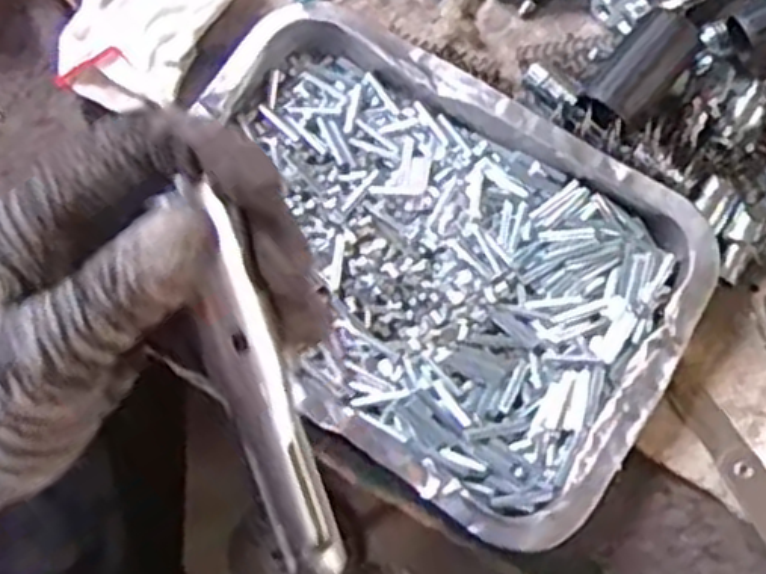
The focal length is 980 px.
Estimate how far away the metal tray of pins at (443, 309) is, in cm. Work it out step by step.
Opposite edges: (196, 102), (674, 376)
Physical span: about 26.8 cm
Apparent span = sqrt((674 - 196)^2 + (376 - 102)^2) = 551 px
Depth = focal length * physical span / apparent span = 980 * 26.8 / 551 = 47.7 cm
